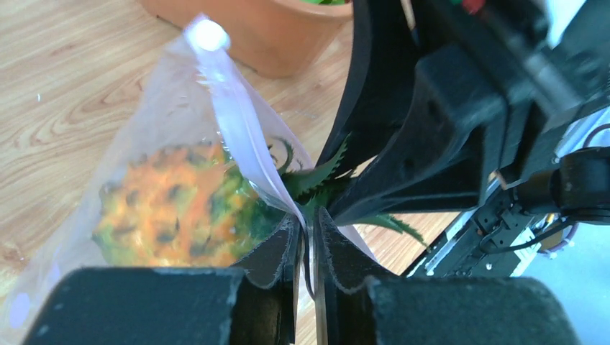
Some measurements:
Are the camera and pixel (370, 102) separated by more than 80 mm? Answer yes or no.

yes

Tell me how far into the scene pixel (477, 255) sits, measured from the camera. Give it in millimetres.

439 mm

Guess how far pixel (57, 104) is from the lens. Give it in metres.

0.317 m

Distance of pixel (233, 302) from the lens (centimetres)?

3.2 cm

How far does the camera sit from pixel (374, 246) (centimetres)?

39.8 cm

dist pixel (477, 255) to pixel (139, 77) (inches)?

19.4 in

